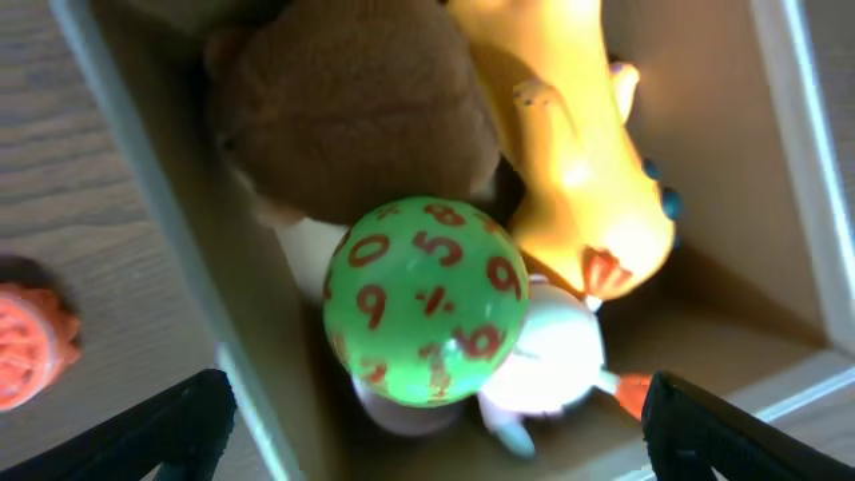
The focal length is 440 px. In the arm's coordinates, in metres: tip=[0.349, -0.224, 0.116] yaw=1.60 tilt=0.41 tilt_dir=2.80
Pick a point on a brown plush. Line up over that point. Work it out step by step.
Brown plush: at (349, 115)
Going straight down, the gripper lands at: (416, 365)
Offset right in the picture ≈ -0.017 m
Offset up in the picture ≈ 0.069 m
Picture right, in the arm's axes = (cos(yaw), sin(yaw)) = (cos(1.60), sin(1.60)) = (-0.029, 1.000)
Picture up, in the arm's axes = (-sin(yaw), cos(yaw)) = (-1.000, -0.029)
Move = offset right × picture right + offset up × picture up = -0.017 × (-0.029, 1.000) + 0.069 × (-1.000, -0.029) = (-0.069, -0.019) m
Target = tip + move = (0.349, -0.224) + (-0.069, -0.019) = (0.280, -0.243) m
Distance to move = √((-0.069)² + (-0.019)²) = 0.072 m
Lined up before moving (within 0.02 m)? 0.072 ≥ 0.02, so no
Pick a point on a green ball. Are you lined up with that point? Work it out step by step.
Green ball: at (425, 286)
Going straight down, the gripper lands at: (416, 365)
Offset right in the picture ≈ 0.003 m
Offset up in the picture ≈ 0.020 m
Picture right, in the arm's axes = (cos(yaw), sin(yaw)) = (cos(1.60), sin(1.60)) = (-0.029, 1.000)
Picture up, in the arm's axes = (-sin(yaw), cos(yaw)) = (-1.000, -0.029)
Move = offset right × picture right + offset up × picture up = 0.003 × (-0.029, 1.000) + 0.020 × (-1.000, -0.029) = (-0.020, 0.002) m
Target = tip + move = (0.349, -0.224) + (-0.020, 0.002) = (0.329, -0.222) m
Distance to move = √((-0.020)² + 0.002²) = 0.02010 m
Lined up (within 0.02 m)? 0.02010 ≥ 0.02, so no
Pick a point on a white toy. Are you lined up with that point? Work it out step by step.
White toy: at (551, 373)
Going straight down, the gripper lands at: (416, 365)
Offset right in the picture ≈ 0.052 m
Offset up in the picture ≈ -0.017 m
Picture right, in the arm's axes = (cos(yaw), sin(yaw)) = (cos(1.60), sin(1.60)) = (-0.029, 1.000)
Picture up, in the arm's axes = (-sin(yaw), cos(yaw)) = (-1.000, -0.029)
Move = offset right × picture right + offset up × picture up = 0.052 × (-0.029, 1.000) + (-0.017) × (-1.000, -0.029) = (0.015, 0.052) m
Target = tip + move = (0.349, -0.224) + (0.015, 0.052) = (0.364, -0.172) m
Distance to move = √(0.015² + 0.052²) = 0.054 m
Lined up (within 0.02 m)? 0.054 ≥ 0.02, so no
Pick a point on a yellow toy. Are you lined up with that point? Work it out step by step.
Yellow toy: at (592, 226)
Going straight down, the gripper lands at: (416, 365)
Offset right in the picture ≈ 0.069 m
Offset up in the picture ≈ 0.034 m
Picture right, in the arm's axes = (cos(yaw), sin(yaw)) = (cos(1.60), sin(1.60)) = (-0.029, 1.000)
Picture up, in the arm's axes = (-sin(yaw), cos(yaw)) = (-1.000, -0.029)
Move = offset right × picture right + offset up × picture up = 0.069 × (-0.029, 1.000) + 0.034 × (-1.000, -0.029) = (-0.036, 0.068) m
Target = tip + move = (0.349, -0.224) + (-0.036, 0.068) = (0.313, -0.156) m
Distance to move = √((-0.036)² + 0.068²) = 0.077 m
Lined up (within 0.02 m)? 0.077 ≥ 0.02, so no
